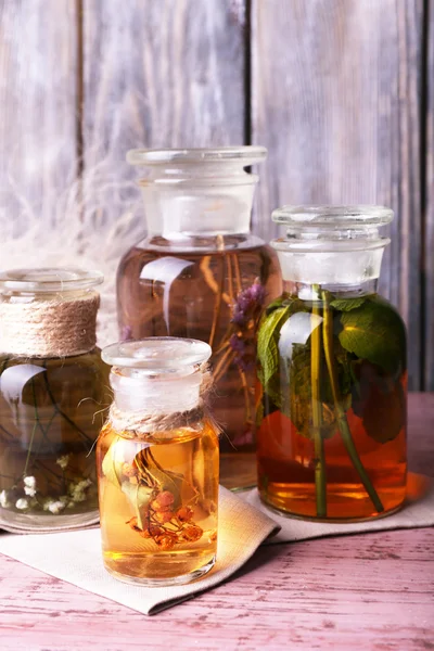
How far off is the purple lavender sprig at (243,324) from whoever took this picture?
The purple lavender sprig at (243,324) appears at a camera distance of 729 mm.
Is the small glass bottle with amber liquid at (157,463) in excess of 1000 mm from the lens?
Nope.
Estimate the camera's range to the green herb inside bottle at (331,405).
The depth at the green herb inside bottle at (331,405) is 676 mm.
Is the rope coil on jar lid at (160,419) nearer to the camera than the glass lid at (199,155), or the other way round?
Measured from the camera, the closer of the glass lid at (199,155) and the rope coil on jar lid at (160,419) is the rope coil on jar lid.
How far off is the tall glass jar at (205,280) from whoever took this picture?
In camera coordinates, the tall glass jar at (205,280) has a depth of 717 mm.
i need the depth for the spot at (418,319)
The depth at the spot at (418,319) is 968 mm.
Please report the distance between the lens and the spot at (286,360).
From where the picture was taken, the spot at (286,360) is about 682 mm away.
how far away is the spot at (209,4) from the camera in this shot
The distance between the lens and the spot at (209,4) is 925 mm.
